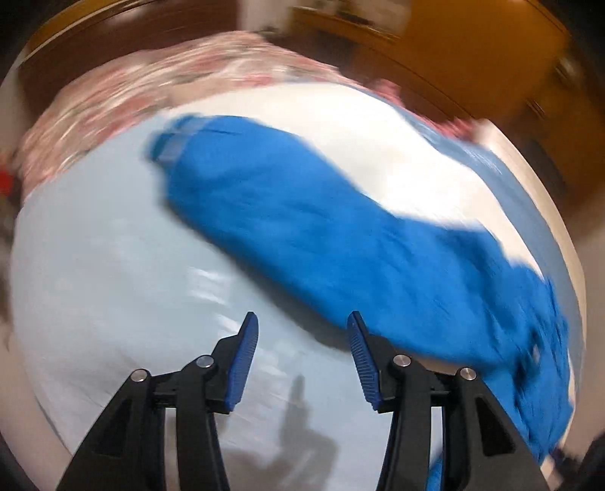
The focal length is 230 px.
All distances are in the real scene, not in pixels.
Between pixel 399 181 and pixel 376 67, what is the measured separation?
6.555 feet

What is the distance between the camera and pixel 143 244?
0.166m

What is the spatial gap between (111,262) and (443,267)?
31.4cm

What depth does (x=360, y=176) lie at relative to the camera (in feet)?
0.835

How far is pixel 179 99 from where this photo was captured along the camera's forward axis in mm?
730

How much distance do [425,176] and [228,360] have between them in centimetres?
33.3

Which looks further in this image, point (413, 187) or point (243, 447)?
point (413, 187)

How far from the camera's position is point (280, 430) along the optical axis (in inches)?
5.40

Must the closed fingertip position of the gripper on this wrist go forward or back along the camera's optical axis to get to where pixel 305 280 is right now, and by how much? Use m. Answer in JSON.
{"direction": "forward", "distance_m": 0.039}

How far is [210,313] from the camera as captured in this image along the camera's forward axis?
0.524 ft

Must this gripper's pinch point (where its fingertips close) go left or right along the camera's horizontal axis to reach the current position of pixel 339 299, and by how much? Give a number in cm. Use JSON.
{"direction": "right", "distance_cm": 2.7}

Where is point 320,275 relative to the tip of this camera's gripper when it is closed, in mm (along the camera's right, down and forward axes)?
(13, -20, 45)

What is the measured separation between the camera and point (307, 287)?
16.9 centimetres

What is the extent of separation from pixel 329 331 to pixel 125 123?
3.565 ft

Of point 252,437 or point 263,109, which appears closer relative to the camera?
point 252,437

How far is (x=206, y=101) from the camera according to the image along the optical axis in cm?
27.5

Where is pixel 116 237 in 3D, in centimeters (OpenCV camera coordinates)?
(-17.1, -1.7, 16.0)

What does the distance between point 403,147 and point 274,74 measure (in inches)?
40.41

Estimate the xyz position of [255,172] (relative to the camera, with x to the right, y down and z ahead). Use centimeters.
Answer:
(-4.2, -7.3, 18.9)

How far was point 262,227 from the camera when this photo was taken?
17.6 centimetres

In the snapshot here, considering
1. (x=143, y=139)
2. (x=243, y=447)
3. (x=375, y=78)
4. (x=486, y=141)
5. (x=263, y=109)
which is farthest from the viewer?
(x=375, y=78)

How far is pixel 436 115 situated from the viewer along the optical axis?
140.3cm

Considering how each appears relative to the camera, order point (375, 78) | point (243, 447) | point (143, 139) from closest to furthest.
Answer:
point (243, 447)
point (143, 139)
point (375, 78)

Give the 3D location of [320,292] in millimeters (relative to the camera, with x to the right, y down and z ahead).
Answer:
(12, 27, 170)

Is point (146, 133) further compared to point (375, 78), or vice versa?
point (375, 78)

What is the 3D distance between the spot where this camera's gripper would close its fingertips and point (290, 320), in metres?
0.047

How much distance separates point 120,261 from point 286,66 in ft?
4.386
